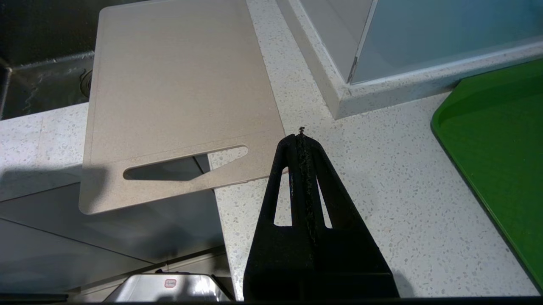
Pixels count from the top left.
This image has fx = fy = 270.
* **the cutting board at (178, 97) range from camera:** 36.4cm
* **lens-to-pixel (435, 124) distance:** 32.5cm
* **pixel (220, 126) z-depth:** 34.2cm
